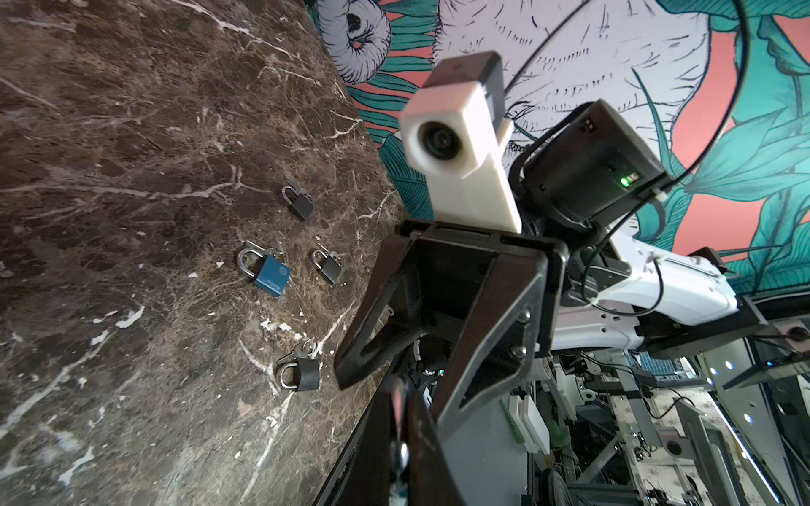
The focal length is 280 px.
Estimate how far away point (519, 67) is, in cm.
58.6
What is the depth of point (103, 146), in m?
0.261
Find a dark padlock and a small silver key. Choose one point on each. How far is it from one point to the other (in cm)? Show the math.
Dark padlock: at (302, 206), depth ≈ 42.0 cm
Small silver key: at (305, 348), depth ≈ 35.5 cm
Offset in the image plane ≈ 17.6 cm
Depth offset = 42.0 - 35.5 = 6.5 cm
Straight-line distance = √(offset in the image plane² + depth offset²) = √(17.6² + 6.5²) = 18.8 cm
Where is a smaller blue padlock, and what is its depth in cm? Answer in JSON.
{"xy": [271, 280], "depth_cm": 33.6}
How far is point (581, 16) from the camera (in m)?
0.522
